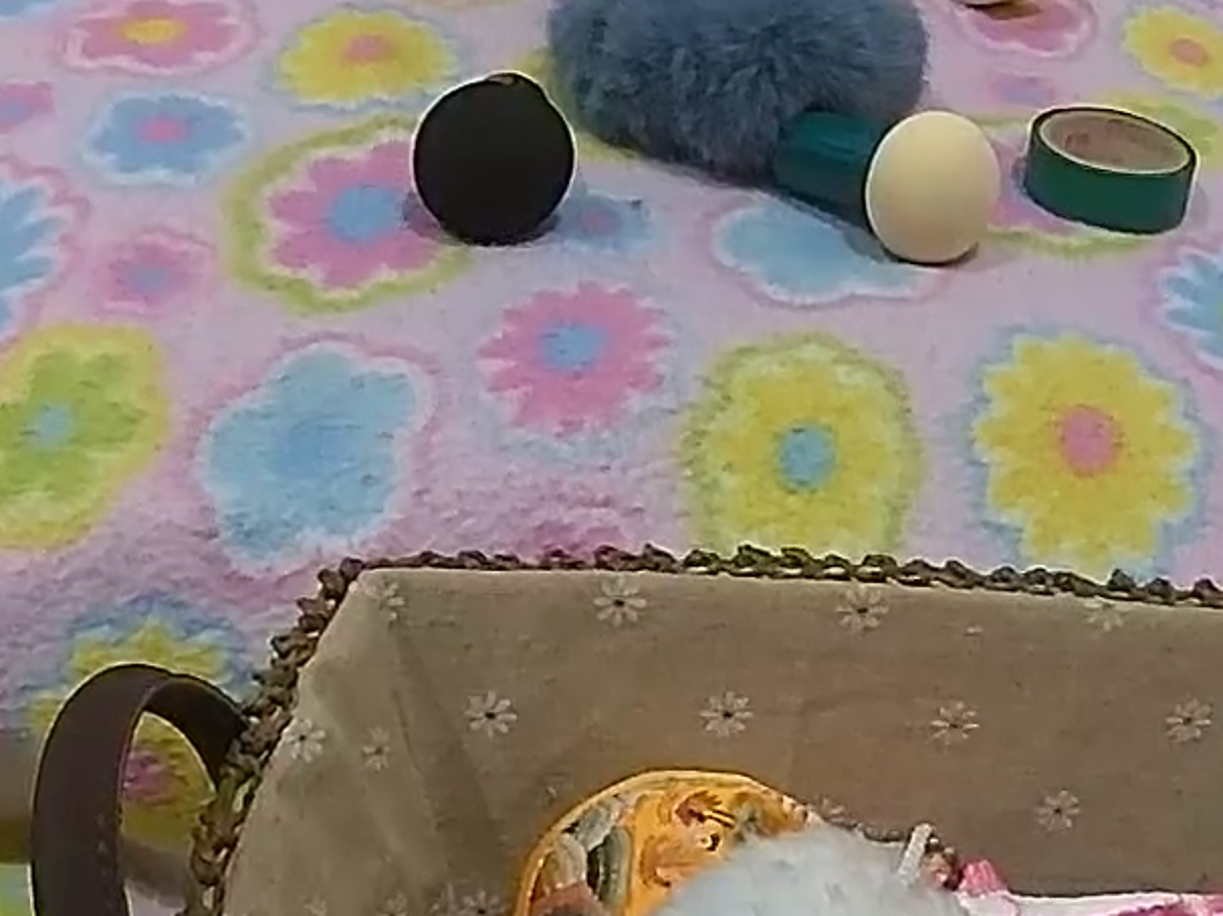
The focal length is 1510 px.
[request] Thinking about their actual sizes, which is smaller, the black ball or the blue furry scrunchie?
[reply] the black ball
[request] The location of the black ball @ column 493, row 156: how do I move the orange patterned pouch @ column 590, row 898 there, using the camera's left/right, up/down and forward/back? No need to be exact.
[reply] left by 33 mm, up by 160 mm and forward by 70 mm
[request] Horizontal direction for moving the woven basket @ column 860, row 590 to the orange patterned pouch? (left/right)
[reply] left
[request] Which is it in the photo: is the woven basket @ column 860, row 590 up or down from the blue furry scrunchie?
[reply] down
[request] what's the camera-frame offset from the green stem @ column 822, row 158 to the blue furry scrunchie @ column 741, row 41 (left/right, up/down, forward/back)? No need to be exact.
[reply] left by 20 mm, up by 30 mm and back by 8 mm
